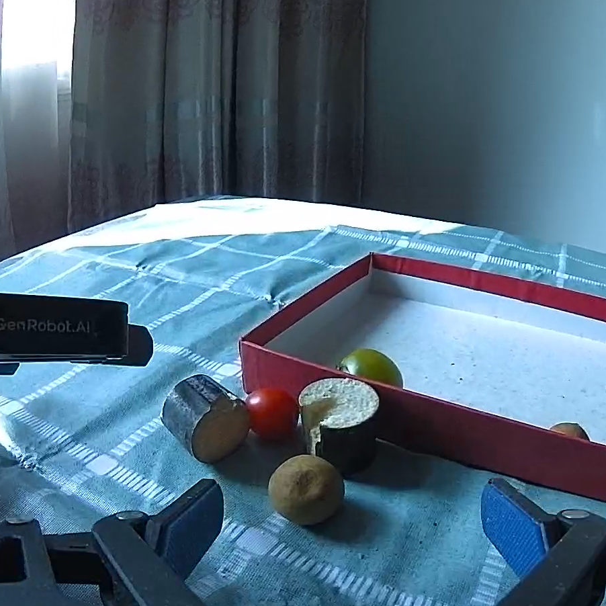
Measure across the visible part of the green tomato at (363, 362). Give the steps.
True size ≈ 2.9 cm
Edges: (344, 357), (400, 372)
Size in the image = √((400 - 344)² + (372 - 357)²) = 58 px
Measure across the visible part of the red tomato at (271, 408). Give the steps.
True size ≈ 2.6 cm
Edges: (267, 387), (278, 441)
Size in the image = √((278 - 267)² + (441 - 387)²) = 55 px
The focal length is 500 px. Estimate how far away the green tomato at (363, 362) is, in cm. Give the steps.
Distance from the camera = focal length · true size / size in the image = 500 · 2.9 / 58 = 25.0 cm
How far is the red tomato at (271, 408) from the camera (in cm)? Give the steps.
Distance from the camera = focal length · true size / size in the image = 500 · 2.6 / 55 = 23.6 cm
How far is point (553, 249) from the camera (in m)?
0.584
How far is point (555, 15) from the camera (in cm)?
86.4
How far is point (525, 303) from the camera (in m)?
0.363
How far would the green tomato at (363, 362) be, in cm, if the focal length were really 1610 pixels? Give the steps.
Distance from the camera = focal length · true size / size in the image = 1610 · 2.9 / 58 = 80.5 cm
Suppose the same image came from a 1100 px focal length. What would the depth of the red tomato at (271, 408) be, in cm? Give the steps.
Distance from the camera = focal length · true size / size in the image = 1100 · 2.6 / 55 = 52.0 cm
